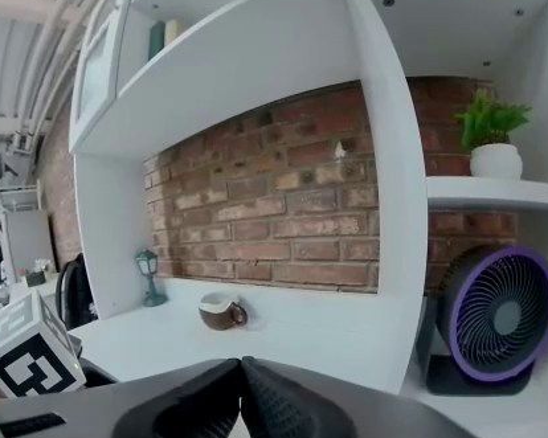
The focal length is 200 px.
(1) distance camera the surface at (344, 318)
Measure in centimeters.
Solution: roughly 37.7 cm
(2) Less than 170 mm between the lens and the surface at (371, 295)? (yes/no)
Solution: no
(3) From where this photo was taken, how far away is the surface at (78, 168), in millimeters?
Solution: roughly 431 mm
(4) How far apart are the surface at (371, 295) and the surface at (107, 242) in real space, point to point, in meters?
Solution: roughly 0.730 m
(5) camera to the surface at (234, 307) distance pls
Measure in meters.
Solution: roughly 0.404 m
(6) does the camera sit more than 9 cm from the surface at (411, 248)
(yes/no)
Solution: yes
